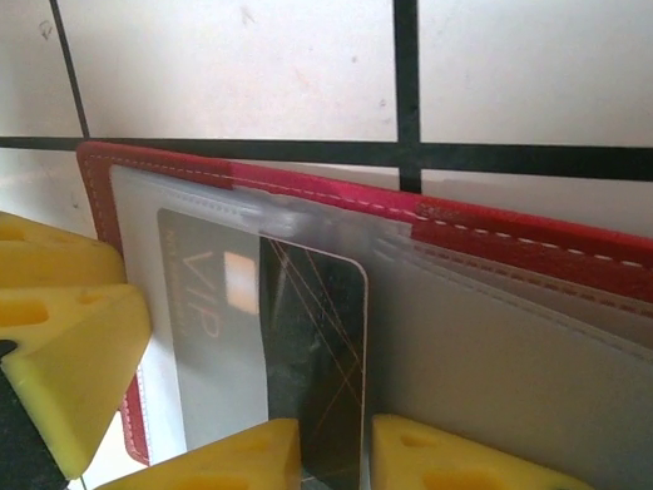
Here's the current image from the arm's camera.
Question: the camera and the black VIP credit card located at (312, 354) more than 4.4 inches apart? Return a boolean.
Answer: False

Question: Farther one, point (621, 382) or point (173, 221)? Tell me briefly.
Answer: Point (173, 221) is deeper.

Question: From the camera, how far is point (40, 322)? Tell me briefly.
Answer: About 4.0 inches.

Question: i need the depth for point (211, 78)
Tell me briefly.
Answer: It's about 3.8 inches away.

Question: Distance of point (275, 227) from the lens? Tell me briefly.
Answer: The depth is 3.5 inches.

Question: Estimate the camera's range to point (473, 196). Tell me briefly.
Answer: Point (473, 196) sits about 2.8 inches away.

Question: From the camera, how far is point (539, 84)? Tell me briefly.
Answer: It's roughly 2.4 inches from the lens.

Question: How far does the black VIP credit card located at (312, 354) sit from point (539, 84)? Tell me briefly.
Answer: Best guess: 2.2 inches.

